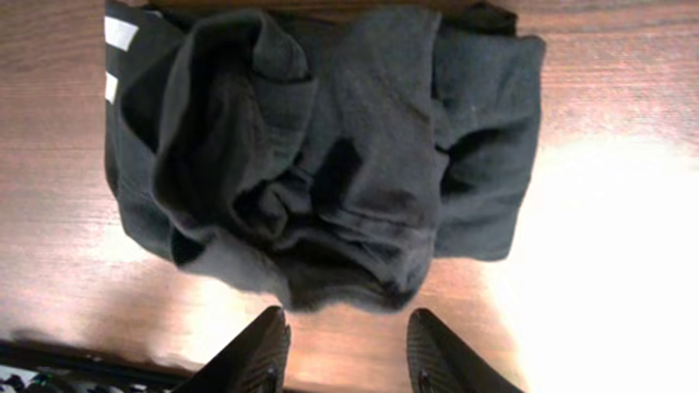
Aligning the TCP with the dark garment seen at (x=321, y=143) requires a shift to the left.
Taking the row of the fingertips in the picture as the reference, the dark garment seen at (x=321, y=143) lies above it.
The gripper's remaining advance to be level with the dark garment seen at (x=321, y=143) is 9.8 centimetres.
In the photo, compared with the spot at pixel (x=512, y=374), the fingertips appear higher.
